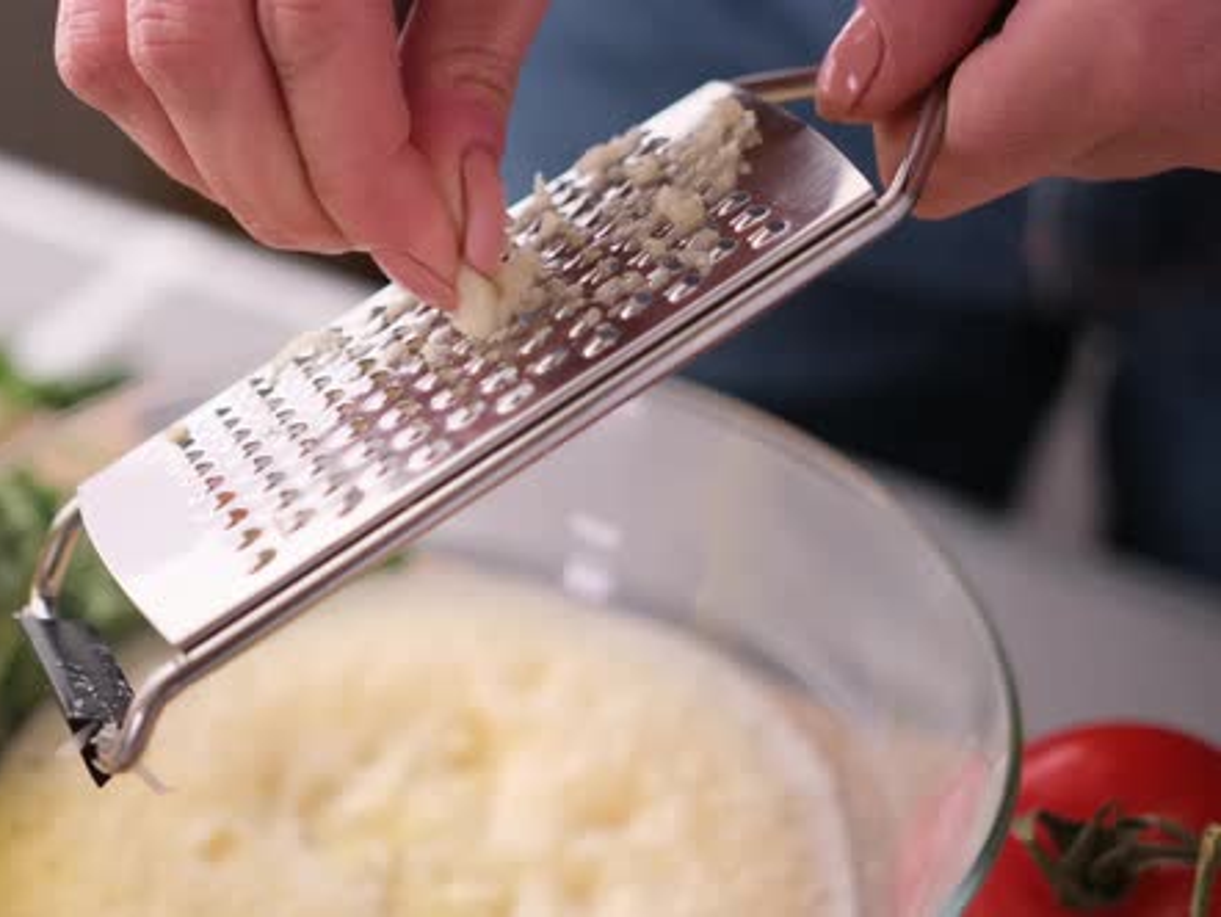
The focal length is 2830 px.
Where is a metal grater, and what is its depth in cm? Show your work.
Position in the image: (426, 418)
Endpoints: (37, 650), (940, 95)
Size in the image = √((940 − 37)² + (650 − 95)²) = 1060 px
Physical size ≈ 19.0 cm
Distance from the camera = focal length × physical size ÷ size in the image = 2830 × 19.0 ÷ 1060 = 50.7 cm
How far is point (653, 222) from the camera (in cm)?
53.0
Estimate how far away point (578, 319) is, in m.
0.52
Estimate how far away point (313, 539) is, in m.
0.49
